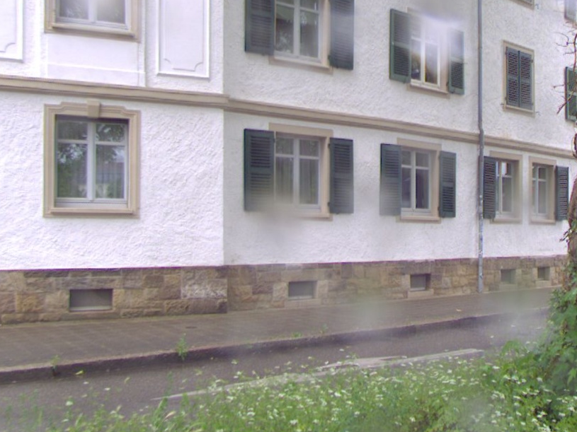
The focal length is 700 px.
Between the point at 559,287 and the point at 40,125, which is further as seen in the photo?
the point at 40,125

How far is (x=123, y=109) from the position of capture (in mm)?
12472

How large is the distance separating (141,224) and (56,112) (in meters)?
2.26

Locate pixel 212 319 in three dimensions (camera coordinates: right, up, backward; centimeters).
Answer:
(-126, -167, -1190)

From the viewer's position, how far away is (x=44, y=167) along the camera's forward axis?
12026mm

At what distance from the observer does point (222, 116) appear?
13.0 m

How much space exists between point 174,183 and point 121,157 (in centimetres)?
111

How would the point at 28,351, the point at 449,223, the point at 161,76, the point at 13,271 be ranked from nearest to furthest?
the point at 28,351 → the point at 13,271 → the point at 161,76 → the point at 449,223

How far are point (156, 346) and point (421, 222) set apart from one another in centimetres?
828

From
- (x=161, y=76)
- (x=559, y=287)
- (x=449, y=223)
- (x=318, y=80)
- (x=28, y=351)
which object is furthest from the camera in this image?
(x=449, y=223)

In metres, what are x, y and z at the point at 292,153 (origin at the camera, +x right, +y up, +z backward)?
(0.10, 1.22, -14.30)

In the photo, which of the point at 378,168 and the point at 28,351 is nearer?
the point at 28,351

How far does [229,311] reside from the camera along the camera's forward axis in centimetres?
1293

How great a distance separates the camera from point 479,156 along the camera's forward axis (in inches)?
686

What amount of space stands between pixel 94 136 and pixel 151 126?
984 mm

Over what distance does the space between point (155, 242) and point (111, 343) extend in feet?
9.93

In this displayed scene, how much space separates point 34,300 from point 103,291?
1.10 metres

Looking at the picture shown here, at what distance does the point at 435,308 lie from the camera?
13530mm

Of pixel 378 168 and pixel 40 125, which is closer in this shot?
pixel 40 125

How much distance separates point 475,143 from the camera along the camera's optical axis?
17320 millimetres

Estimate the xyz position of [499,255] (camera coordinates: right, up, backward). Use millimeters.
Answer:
(5469, -989, -17762)

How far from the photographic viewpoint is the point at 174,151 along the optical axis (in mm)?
12738

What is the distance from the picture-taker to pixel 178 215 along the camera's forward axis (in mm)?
12752
